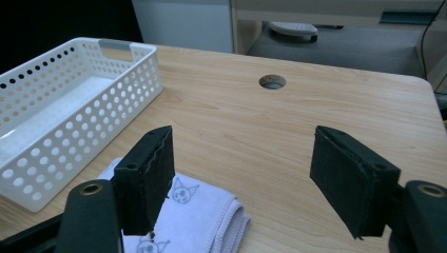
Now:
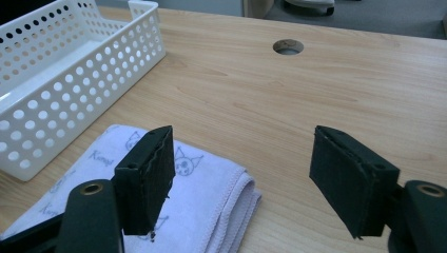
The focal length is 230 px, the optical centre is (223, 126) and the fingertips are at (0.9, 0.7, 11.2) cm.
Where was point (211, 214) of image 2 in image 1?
[207, 237]
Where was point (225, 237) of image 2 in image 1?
out of view
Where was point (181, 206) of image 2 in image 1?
[181, 231]
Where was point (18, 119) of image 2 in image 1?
[34, 156]
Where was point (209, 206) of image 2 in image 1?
[204, 230]
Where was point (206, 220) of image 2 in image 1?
[202, 243]
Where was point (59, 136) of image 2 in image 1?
[67, 169]
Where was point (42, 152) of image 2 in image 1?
[52, 184]
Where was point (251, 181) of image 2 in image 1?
[240, 207]
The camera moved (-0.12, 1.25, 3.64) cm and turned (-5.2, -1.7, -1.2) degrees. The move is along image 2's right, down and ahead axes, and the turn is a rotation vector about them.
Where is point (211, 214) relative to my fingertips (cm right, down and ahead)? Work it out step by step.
Same point in image 1: (207, 237)
Lens distortion: small
Corrected for the turn = (207, 237) rotated by (5.2, 1.7, 1.2) degrees = (212, 212)
Parallax in y = 212 - 214 = -2 px, too small to triangulate
Depth ≈ 17.4 cm
Right of the camera = (x - centre x) × depth / focal length = (211 - 223) × 17.4 / 230 = -0.9 cm
Down from the camera = (y - centre y) × depth / focal length = (214 - 126) × 17.4 / 230 = 6.7 cm
Offset = (right, down, depth) - fingertips = (-0.9, 6.7, 17.4) - (0.9, 0.7, 11.2) = (-1.8, 6.0, 6.2) cm
Is that point where the fingertips would close? no
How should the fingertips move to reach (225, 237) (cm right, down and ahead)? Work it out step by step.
Same point in image 1: out of view, so can't triangulate
Depth ≈ 17.3 cm
Right of the camera = (x - centre x) × depth / focal length = (225 - 223) × 17.3 / 230 = 0.2 cm
Down from the camera = (y - centre y) × depth / focal length = (237 - 126) × 17.3 / 230 = 8.3 cm
Offset = (right, down, depth) - fingertips = (0.2, 8.3, 17.3) - (0.9, 0.7, 11.2) = (-0.7, 7.6, 6.1) cm
Is that point where the fingertips would close? no
